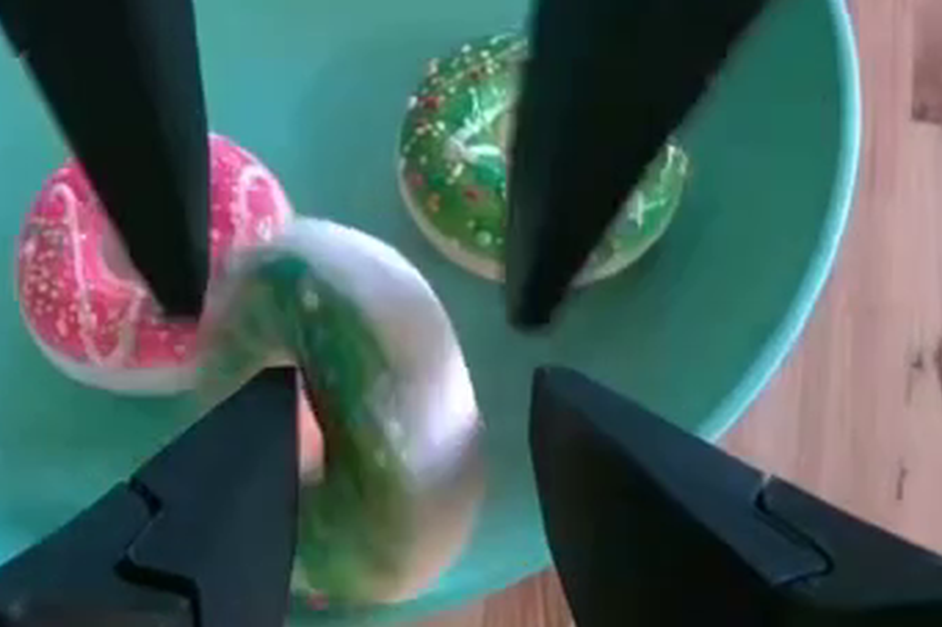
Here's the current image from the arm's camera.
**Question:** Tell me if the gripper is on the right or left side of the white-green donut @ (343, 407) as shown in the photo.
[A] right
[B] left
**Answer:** A

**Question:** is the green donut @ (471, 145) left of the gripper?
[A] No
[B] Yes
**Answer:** A

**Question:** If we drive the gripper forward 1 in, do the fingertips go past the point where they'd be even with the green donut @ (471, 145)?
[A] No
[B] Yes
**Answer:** A

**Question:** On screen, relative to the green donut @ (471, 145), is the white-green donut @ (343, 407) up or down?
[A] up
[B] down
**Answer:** B

